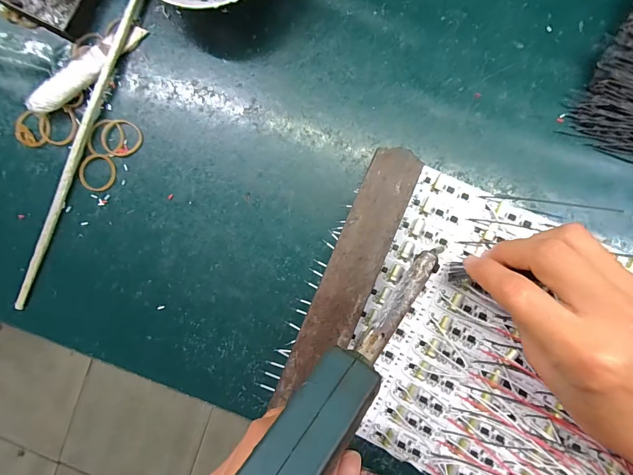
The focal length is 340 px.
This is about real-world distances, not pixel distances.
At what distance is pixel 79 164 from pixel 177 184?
0.253 feet

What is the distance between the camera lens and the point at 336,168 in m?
0.254

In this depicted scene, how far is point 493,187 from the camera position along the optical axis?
0.246m

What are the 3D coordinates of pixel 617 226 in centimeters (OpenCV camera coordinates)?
(21.0, -0.8, 24.0)

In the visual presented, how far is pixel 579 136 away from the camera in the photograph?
0.240 metres

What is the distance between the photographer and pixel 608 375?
0.147m

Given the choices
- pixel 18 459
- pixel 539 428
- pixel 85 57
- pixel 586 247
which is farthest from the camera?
pixel 18 459

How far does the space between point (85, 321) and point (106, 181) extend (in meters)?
0.110

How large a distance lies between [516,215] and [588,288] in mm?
89

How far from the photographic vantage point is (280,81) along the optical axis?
0.257 meters

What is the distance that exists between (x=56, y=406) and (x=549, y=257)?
1.357 m

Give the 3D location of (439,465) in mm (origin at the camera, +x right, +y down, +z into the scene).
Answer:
(87, 161, 242)

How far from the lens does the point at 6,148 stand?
0.273 meters

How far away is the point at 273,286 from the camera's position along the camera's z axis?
25.9cm

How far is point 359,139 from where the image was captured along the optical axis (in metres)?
0.253

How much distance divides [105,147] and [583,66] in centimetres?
35.5

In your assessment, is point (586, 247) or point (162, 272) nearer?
point (586, 247)

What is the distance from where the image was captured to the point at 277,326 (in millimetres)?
257

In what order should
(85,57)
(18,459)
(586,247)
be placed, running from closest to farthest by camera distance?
(586,247) < (85,57) < (18,459)

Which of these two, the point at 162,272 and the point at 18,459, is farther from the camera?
the point at 18,459

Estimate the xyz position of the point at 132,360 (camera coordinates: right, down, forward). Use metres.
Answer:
(-0.145, 0.097, 0.269)

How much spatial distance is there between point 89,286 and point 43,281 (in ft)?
0.132

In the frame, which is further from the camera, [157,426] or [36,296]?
[157,426]
